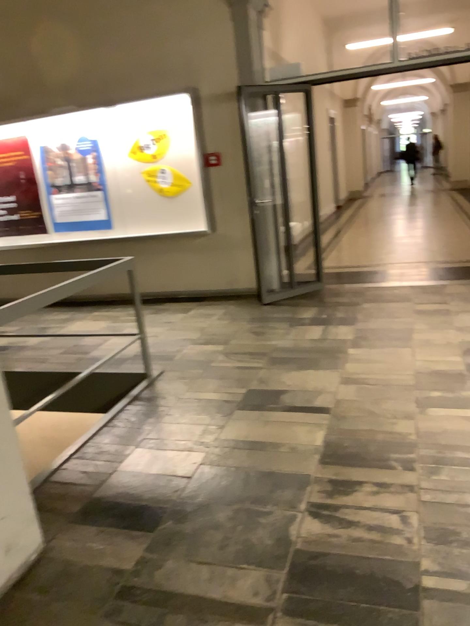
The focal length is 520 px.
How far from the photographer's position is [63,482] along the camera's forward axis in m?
2.59

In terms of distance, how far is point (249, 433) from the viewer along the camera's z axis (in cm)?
289

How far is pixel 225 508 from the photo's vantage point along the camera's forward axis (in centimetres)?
228

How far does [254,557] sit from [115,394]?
2.25 metres

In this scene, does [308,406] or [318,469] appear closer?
[318,469]

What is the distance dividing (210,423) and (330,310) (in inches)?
88.6

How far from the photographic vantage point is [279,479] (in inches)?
96.3

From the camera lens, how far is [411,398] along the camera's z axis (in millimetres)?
3057

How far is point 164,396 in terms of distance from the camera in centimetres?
349

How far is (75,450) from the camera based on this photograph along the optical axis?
9.50 feet

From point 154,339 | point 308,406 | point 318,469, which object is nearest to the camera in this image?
point 318,469

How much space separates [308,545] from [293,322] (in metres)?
2.84

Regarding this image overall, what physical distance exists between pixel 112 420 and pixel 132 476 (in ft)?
2.16

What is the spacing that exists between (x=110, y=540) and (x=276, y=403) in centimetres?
136

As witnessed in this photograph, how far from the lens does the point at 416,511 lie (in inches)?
83.6

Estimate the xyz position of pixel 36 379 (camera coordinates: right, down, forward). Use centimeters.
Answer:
(-162, 55, 425)

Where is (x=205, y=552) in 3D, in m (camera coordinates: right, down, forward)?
(-0.12, 0.93, 2.03)

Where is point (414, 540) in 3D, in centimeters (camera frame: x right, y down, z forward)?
(67, 86, 197)

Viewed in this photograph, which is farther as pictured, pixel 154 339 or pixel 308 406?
pixel 154 339

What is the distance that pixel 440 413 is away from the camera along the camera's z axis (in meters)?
2.85

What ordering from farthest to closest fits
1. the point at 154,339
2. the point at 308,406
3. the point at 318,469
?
the point at 154,339 > the point at 308,406 > the point at 318,469

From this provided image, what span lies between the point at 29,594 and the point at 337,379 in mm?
2177
